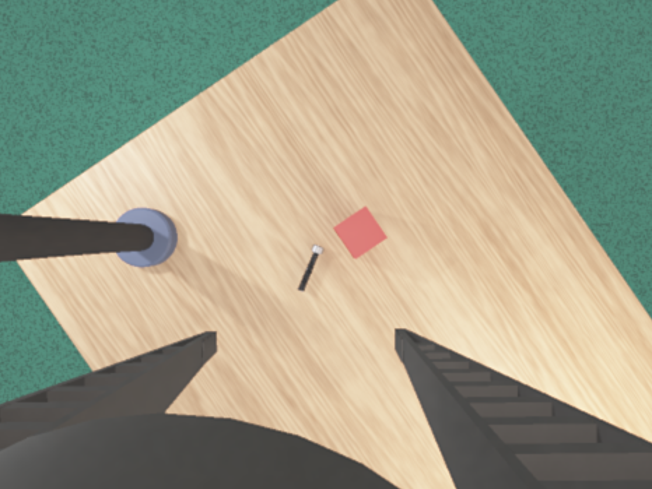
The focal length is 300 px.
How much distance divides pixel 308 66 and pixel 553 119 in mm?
1157

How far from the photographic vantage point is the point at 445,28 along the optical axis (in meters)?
0.453

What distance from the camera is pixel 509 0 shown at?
1.122 meters

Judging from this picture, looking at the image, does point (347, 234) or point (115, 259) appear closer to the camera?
point (347, 234)

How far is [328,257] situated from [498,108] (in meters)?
0.357

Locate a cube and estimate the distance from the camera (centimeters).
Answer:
(360,232), 40.6 centimeters

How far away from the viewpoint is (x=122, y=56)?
115.0cm

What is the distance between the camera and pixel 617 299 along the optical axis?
45.5cm

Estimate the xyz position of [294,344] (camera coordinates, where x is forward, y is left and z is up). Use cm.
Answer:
(46.4, 4.8, -15.6)

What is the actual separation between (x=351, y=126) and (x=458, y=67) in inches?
7.53

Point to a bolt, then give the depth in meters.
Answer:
(311,266), 0.447 meters

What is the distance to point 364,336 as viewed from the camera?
0.462 m

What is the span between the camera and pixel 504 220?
45.6cm

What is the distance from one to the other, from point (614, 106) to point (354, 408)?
1502 mm

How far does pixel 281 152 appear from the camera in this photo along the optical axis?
1.509 feet

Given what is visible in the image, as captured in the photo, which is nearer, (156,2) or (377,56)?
(377,56)

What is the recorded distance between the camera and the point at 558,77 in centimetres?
112.4

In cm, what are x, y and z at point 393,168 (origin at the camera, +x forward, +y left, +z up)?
(45.7, -10.7, 11.9)
